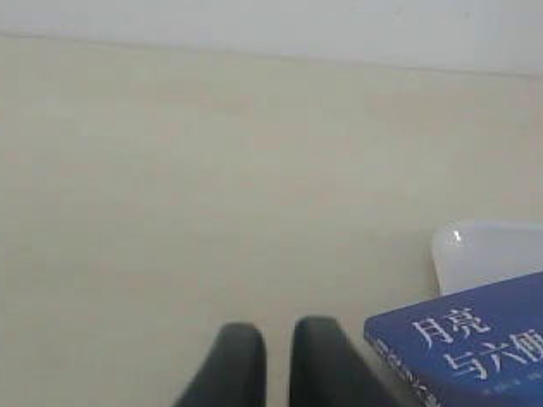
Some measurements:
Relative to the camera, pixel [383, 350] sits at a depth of 37.1 centimeters.
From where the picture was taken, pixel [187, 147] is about 55.2 centimeters away.
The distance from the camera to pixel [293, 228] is 48.1 centimeters.
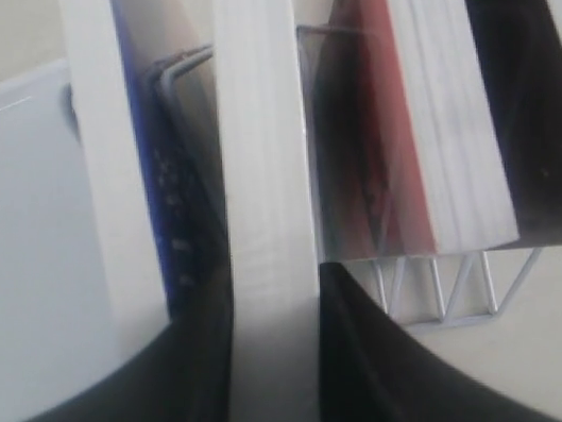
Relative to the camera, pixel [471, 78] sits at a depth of 10.7 centimeters.
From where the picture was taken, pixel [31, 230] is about 32.1 centimeters away.
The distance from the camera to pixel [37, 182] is 32.4 centimeters.
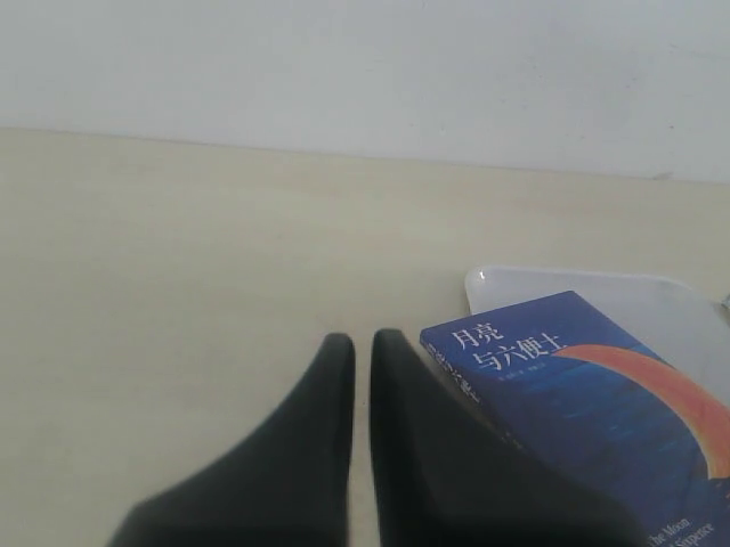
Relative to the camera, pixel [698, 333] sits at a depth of 43.8 centimeters.
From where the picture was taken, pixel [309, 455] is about 6.9 centimeters away.
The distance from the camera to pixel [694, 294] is 48.5 centimeters.
